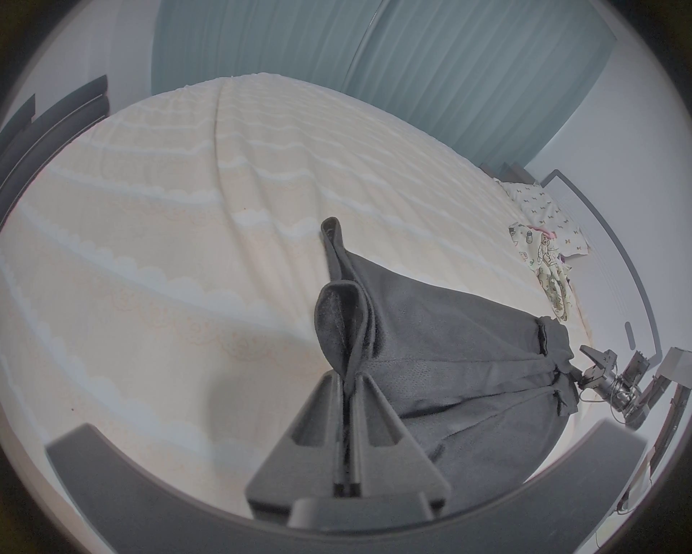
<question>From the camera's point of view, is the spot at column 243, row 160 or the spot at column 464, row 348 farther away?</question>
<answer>The spot at column 243, row 160 is the farther one.</answer>
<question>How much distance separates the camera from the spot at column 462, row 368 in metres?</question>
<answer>Close to 0.131 m.</answer>
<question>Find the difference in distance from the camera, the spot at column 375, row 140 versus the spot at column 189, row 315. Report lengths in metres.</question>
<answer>My estimate is 0.275 m.</answer>
